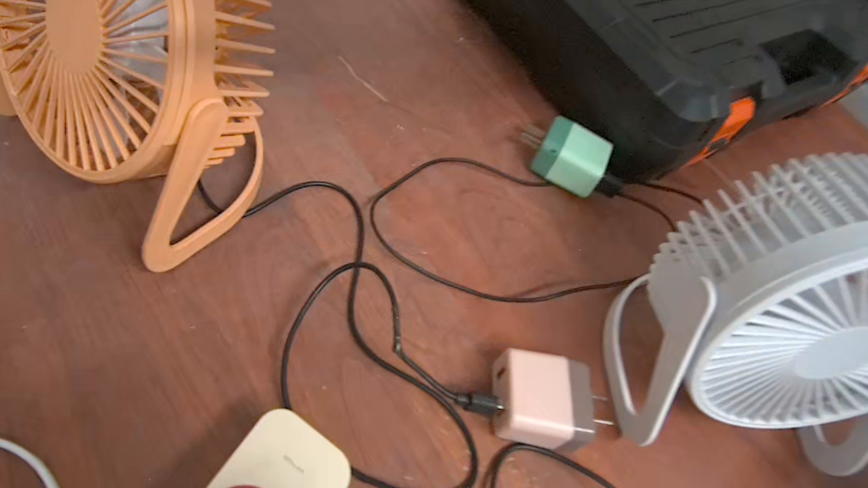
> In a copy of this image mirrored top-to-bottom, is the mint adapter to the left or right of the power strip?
right
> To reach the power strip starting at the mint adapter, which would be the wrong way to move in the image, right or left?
right
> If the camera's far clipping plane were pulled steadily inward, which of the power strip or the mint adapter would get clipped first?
the mint adapter
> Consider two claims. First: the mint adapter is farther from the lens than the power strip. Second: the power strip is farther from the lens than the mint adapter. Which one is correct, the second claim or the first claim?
the first claim
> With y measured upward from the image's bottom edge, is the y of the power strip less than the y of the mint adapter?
yes
